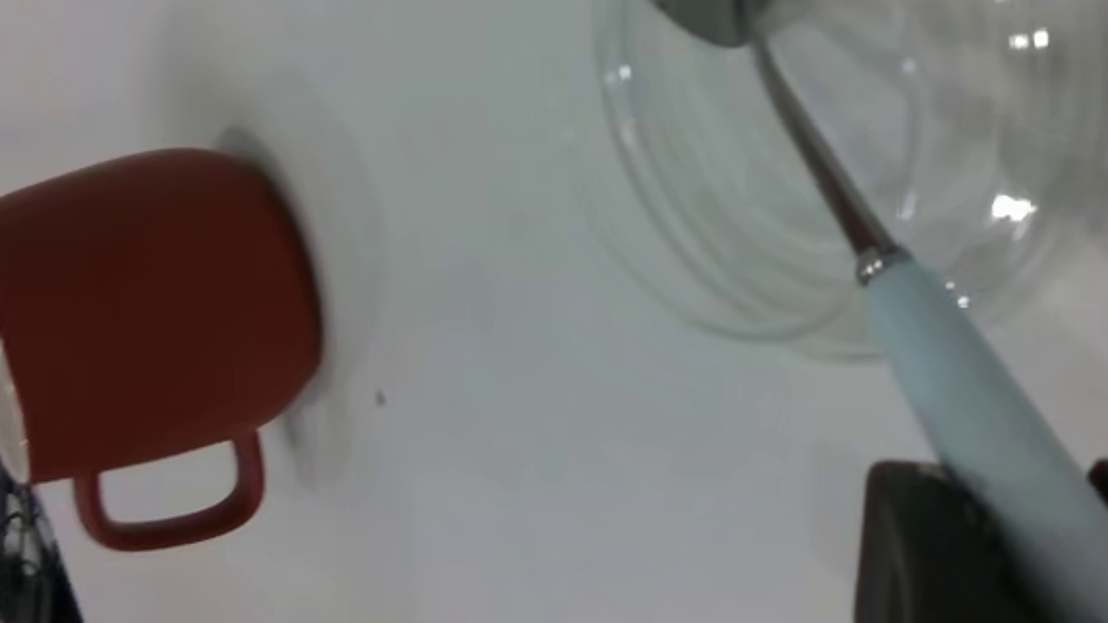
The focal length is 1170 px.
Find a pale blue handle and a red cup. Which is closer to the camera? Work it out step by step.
Pale blue handle: pixel (1103, 593), depth ≈ 10.3 cm
Red cup: pixel (130, 296), depth ≈ 32.3 cm
Compare the depths: 10.3 < 32.3
Closer: pale blue handle
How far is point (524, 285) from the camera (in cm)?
26.3
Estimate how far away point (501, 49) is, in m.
0.247
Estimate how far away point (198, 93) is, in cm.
40.1
